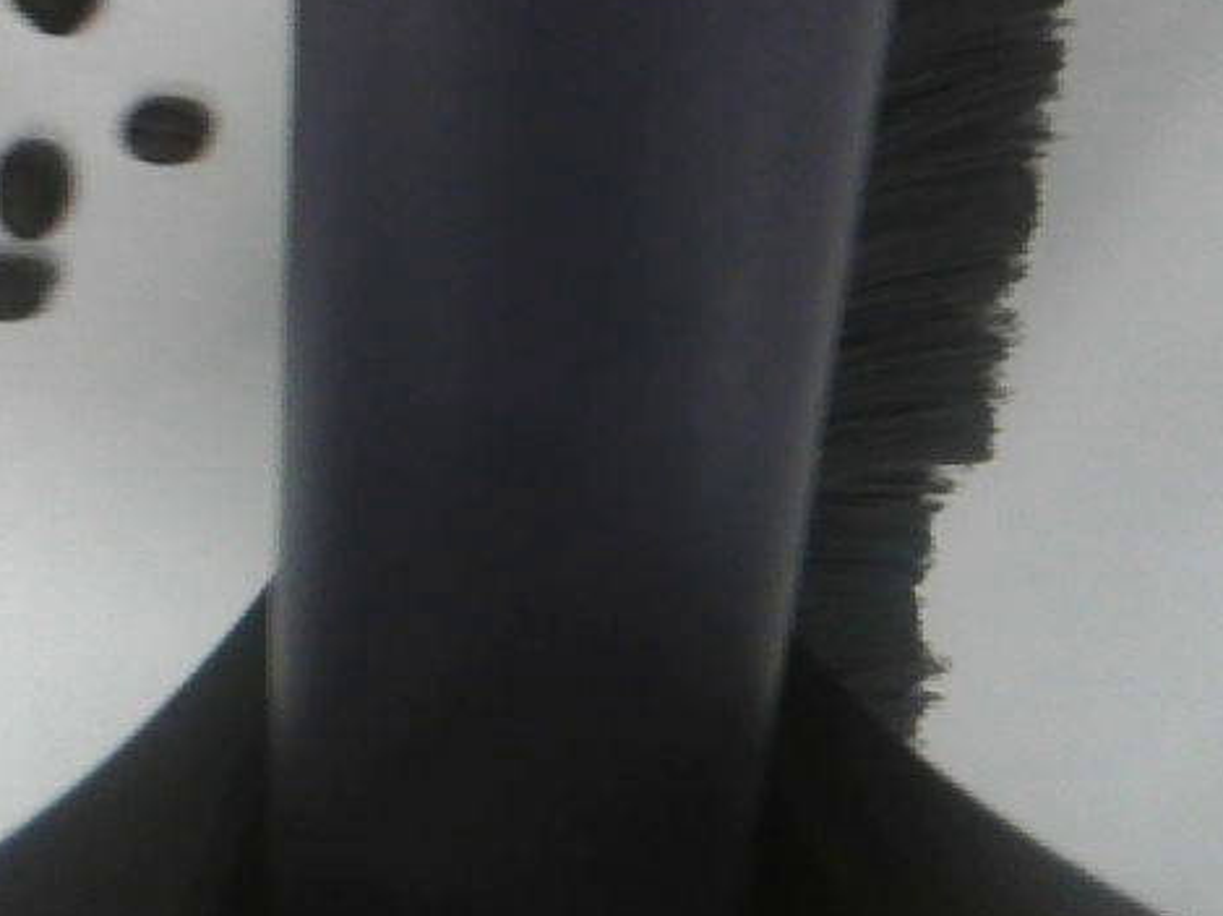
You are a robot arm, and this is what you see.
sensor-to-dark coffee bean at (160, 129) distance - 13.6 centimeters
